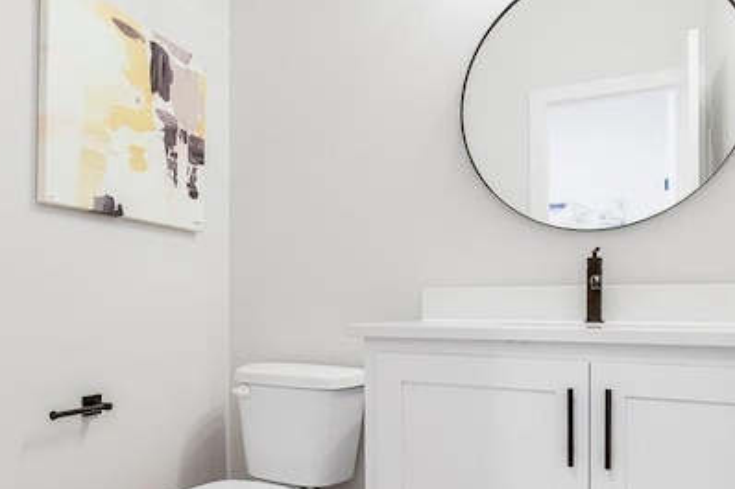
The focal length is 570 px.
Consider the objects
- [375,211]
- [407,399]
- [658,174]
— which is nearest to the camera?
[407,399]

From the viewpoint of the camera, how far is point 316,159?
2066 millimetres

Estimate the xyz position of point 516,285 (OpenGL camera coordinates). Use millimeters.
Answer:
(445, -128, -1739)

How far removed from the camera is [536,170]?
1753mm

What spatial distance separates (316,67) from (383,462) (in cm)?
142

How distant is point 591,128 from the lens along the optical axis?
170 cm

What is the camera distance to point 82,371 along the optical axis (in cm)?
152

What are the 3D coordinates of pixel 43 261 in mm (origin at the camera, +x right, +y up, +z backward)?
(-841, -45, -1443)

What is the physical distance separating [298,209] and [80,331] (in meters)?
0.85

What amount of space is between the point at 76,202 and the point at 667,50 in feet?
5.44

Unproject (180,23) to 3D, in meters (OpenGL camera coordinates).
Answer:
(-0.64, 0.75, -2.00)

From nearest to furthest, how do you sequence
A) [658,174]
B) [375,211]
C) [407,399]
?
[407,399]
[658,174]
[375,211]

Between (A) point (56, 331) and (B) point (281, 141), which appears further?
(B) point (281, 141)

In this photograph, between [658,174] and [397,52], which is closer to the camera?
[658,174]

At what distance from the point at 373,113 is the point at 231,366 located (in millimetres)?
1064

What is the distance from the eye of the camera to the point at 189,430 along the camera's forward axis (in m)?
1.90

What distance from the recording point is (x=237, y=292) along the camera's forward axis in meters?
2.15

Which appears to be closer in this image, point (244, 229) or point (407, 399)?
point (407, 399)

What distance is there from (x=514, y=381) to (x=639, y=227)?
0.73m

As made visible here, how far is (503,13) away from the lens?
5.99ft

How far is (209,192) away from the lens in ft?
6.84

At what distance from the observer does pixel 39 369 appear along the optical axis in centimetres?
140

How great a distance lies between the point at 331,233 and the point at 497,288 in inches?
24.2
